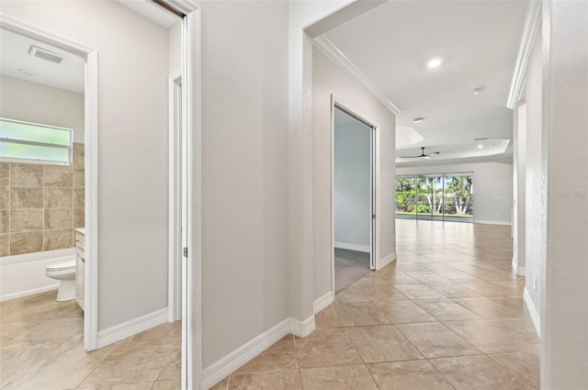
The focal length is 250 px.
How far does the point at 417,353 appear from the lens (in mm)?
1819

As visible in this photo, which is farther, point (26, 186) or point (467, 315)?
point (26, 186)

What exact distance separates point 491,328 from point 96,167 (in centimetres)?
349

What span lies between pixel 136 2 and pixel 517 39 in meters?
3.62

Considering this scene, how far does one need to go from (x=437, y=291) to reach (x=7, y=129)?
18.4 ft

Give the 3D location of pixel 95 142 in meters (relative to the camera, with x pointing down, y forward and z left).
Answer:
(-0.39, 1.86, 1.49)

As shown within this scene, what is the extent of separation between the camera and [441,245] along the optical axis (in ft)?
19.2

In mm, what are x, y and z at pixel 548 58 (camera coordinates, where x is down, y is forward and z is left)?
(-605, 1102, -1124)

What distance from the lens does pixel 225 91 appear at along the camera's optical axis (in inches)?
63.4

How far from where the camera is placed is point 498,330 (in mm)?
2131

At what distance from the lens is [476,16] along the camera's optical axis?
2221 mm

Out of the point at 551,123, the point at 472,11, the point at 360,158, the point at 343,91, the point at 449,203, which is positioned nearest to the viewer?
the point at 551,123

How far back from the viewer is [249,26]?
5.86ft

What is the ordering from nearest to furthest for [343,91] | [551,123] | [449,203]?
[551,123] → [343,91] → [449,203]

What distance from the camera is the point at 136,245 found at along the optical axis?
212 cm

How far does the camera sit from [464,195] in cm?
1073

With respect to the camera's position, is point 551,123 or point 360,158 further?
point 360,158

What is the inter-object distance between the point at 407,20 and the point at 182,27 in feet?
6.52

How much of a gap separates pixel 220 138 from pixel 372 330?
78.5 inches

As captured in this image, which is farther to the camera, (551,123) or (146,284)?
(146,284)

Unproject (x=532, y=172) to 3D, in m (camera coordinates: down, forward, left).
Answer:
(-0.23, 2.50, -2.39)

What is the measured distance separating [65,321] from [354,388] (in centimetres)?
255

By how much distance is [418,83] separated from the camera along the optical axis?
3557 millimetres
